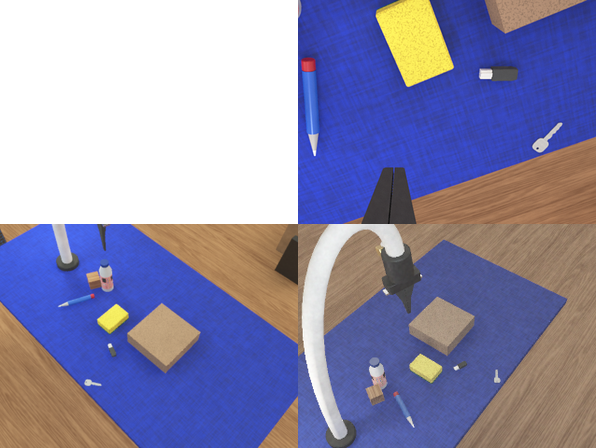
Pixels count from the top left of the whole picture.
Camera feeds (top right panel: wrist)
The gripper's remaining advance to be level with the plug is 312 millimeters.
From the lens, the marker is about 469 millimeters away.
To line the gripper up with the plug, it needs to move 121 millimeters to the right.
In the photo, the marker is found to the left of the gripper.
